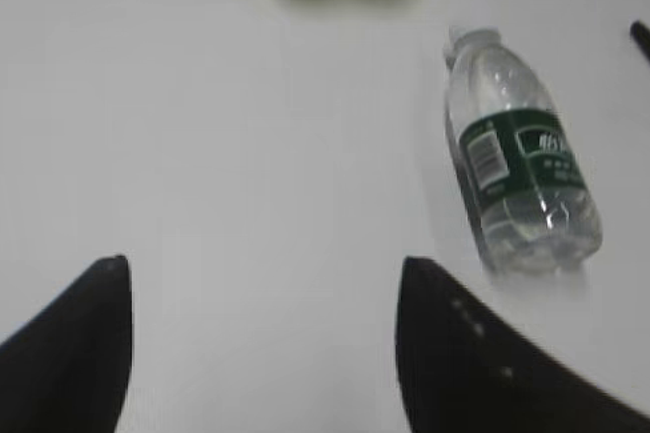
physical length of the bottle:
15.9 centimetres.
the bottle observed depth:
34.3 centimetres.
